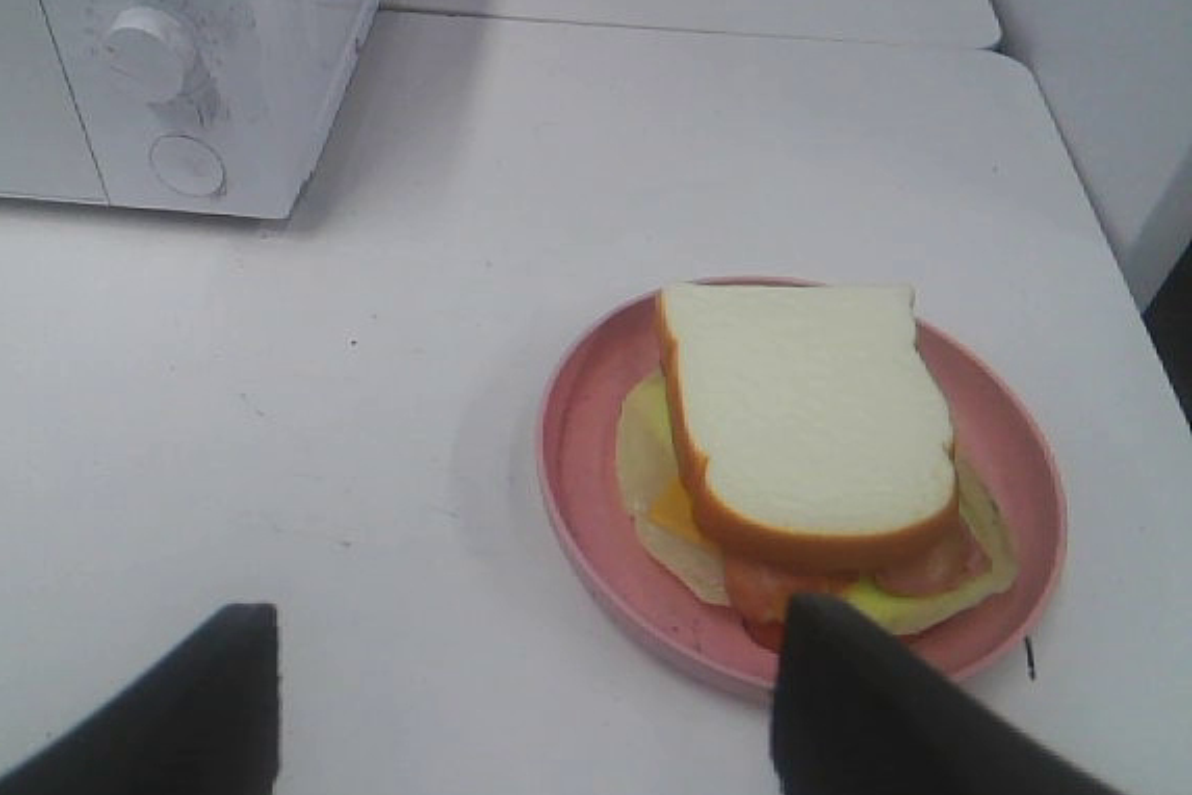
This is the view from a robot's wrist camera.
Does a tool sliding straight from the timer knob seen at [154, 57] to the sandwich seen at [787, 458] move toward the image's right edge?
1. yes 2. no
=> 1.
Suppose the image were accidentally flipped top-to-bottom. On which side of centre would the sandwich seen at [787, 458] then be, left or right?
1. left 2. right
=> 2.
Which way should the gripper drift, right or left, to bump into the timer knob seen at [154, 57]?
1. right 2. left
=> 2.
